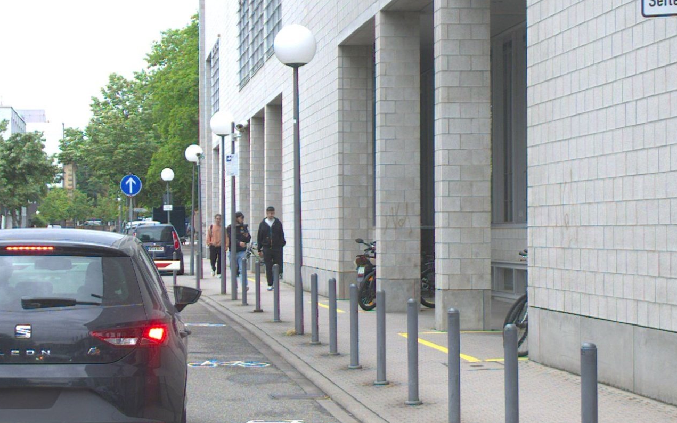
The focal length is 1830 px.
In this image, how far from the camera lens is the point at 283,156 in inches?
1982

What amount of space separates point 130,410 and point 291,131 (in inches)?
1613

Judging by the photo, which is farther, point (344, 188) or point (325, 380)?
point (344, 188)

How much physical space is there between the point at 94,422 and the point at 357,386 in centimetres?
718

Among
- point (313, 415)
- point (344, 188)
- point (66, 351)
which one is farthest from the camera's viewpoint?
point (344, 188)

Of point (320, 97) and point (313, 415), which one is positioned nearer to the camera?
point (313, 415)

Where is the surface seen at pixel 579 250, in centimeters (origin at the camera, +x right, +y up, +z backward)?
(225, -36, -1713)

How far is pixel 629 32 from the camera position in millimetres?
15360

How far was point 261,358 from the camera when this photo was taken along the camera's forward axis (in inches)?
785

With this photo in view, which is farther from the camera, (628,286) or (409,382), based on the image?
(409,382)

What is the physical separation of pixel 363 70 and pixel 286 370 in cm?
1632

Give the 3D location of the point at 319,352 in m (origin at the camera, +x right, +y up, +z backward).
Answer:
(-0.21, -1.56, -20.33)

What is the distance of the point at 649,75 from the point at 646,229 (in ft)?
4.09

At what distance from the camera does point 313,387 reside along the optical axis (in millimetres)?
16696

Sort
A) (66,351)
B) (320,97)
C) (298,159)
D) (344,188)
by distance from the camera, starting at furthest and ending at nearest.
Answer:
(298,159) → (320,97) → (344,188) → (66,351)

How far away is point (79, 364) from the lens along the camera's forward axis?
946 cm

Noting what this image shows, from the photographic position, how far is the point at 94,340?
9.53m

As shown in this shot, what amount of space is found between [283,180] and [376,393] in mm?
34728

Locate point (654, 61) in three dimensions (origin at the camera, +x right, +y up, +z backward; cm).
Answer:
(251, 118, -1463)

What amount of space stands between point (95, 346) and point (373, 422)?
4.67 meters

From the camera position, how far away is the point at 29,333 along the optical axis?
31.0 feet

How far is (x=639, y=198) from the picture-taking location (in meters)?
15.1

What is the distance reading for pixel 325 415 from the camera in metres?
14.4
